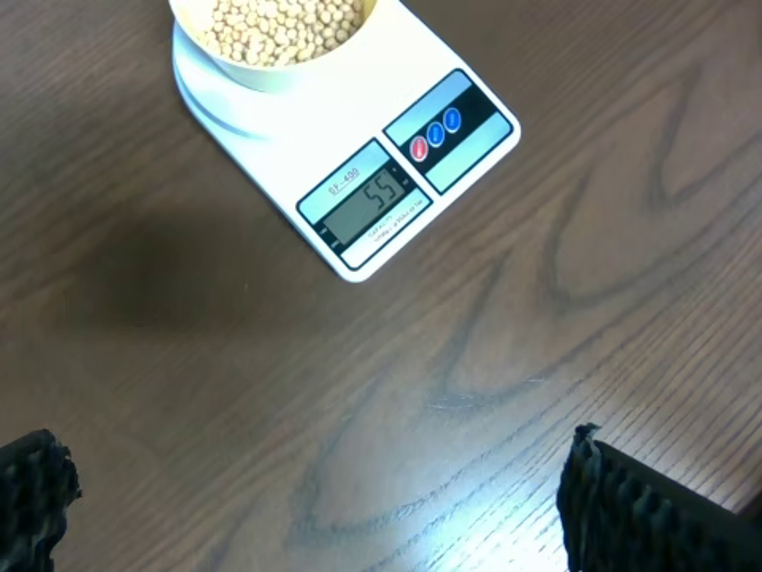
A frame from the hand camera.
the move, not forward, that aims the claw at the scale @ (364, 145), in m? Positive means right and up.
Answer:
(0.03, 0.01)
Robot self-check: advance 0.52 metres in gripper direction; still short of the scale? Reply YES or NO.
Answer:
NO
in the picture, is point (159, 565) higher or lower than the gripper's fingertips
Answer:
lower
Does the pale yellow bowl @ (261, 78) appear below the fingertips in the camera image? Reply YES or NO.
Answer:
NO
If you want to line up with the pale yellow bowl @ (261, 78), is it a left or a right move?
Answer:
left
